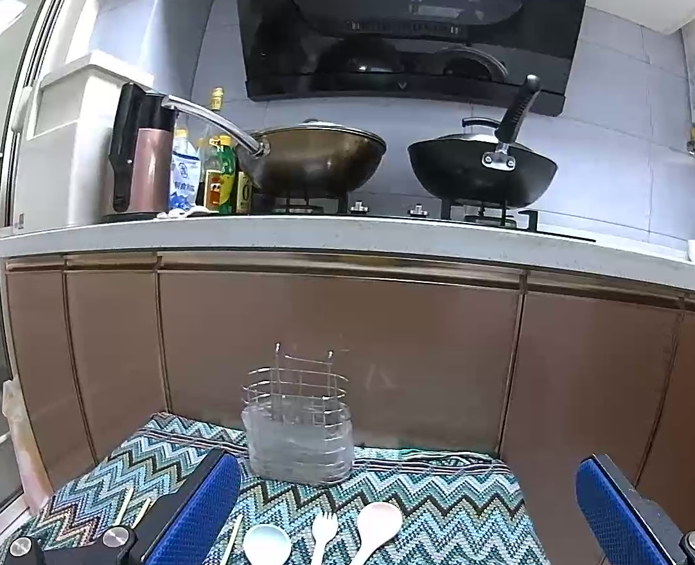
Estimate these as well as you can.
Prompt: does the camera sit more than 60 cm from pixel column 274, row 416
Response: nope

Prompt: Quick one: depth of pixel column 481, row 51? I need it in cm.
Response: roughly 85.9 cm

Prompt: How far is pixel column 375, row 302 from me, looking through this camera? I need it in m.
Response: roughly 0.545 m

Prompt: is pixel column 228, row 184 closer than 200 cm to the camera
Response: yep

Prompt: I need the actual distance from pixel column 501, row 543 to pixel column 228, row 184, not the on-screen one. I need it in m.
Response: roughly 0.981 m

